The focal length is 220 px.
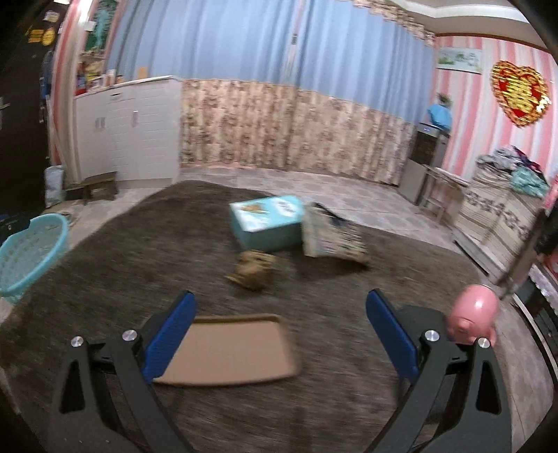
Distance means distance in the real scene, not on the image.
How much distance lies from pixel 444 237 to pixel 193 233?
2220mm

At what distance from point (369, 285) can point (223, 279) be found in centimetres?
19.8

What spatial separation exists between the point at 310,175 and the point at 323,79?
1.123 meters

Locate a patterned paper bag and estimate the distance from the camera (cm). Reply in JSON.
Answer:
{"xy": [331, 236], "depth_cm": 29.0}

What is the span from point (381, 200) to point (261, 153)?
1391mm

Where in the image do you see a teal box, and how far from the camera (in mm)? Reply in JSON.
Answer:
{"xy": [267, 222], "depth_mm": 294}

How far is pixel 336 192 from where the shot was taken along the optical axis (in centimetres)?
208.0

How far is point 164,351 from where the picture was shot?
2.66 inches

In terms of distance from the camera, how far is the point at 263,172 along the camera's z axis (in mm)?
2195

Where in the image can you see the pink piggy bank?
[474,314]

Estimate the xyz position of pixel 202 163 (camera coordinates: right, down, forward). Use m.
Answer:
(-0.833, -0.714, 2.152)

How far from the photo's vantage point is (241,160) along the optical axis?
7.291 ft

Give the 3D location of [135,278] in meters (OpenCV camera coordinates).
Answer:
(-0.183, 0.063, 0.224)

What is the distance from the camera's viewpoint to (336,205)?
1.790m

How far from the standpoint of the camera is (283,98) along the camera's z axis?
191.0cm

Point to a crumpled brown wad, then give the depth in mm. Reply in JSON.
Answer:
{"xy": [253, 266], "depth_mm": 236}

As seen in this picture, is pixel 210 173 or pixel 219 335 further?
pixel 210 173

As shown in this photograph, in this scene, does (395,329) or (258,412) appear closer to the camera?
(395,329)

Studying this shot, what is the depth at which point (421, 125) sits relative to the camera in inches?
79.79

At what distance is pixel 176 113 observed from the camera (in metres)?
1.423

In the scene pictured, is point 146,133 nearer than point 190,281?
No
